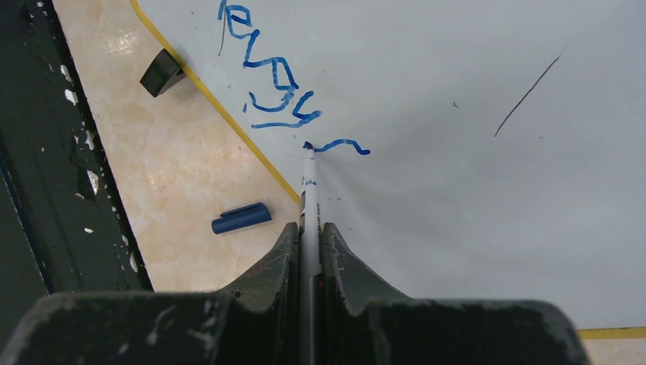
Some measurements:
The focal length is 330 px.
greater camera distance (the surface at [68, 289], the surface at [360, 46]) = The surface at [68, 289]
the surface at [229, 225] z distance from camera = 0.234m
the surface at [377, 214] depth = 0.186m
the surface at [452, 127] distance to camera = 0.136m
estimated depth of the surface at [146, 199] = 0.238m
